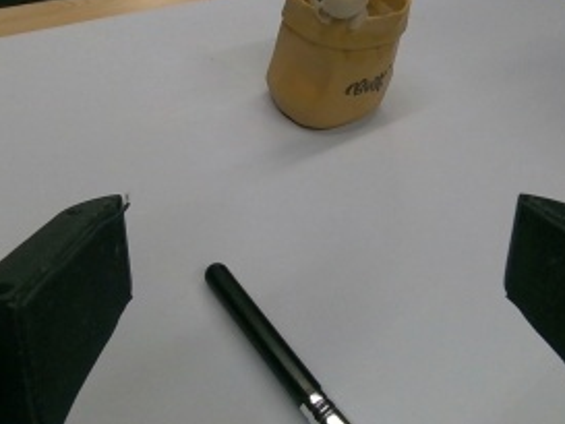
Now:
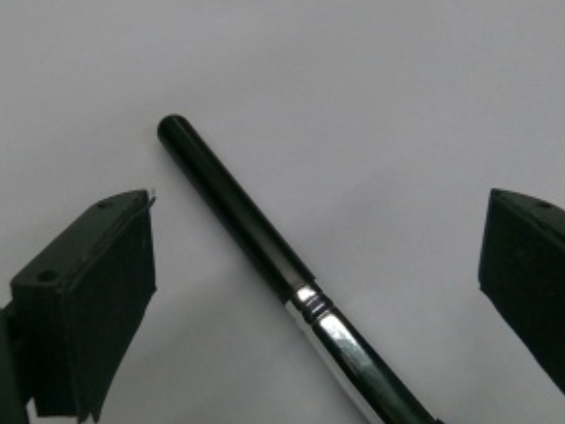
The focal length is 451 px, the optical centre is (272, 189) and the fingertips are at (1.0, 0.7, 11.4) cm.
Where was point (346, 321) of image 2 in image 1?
[345, 419]
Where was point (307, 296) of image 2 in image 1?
[316, 400]
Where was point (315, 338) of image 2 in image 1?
out of view
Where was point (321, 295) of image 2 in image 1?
[326, 399]
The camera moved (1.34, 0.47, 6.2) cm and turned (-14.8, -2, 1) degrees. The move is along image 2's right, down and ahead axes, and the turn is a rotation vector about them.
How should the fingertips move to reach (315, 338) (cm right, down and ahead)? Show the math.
Same point in image 1: out of view, so can't triangulate
Depth by eye: about 12.2 cm
Right of the camera = (x - centre x) * depth / focal length = (315 - 272) * 12.2 / 451 = 1.2 cm
Down from the camera = (y - centre y) * depth / focal length = (338 - 189) * 12.2 / 451 = 4.0 cm
From the fingertips = (right, down, depth) - fingertips = (1.2, 4.0, 12.2) - (1.0, 0.7, 11.4) = (0.2, 3.3, 0.8) cm
Is that point where the fingertips would close? no
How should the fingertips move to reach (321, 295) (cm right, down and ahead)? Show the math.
Same point in image 1: (326, 399)
Lens distortion: small, but the shift is too small to rely on once the turn is undone
Depth by eye: about 12.6 cm
Right of the camera = (x - centre x) * depth / focal length = (321 - 272) * 12.6 / 451 = 1.4 cm
Down from the camera = (y - centre y) * depth / focal length = (295 - 189) * 12.6 / 451 = 3.0 cm
From the fingertips = (right, down, depth) - fingertips = (1.4, 3.0, 12.6) - (1.0, 0.7, 11.4) = (0.4, 2.3, 1.2) cm
Is that point where the fingertips would close? no
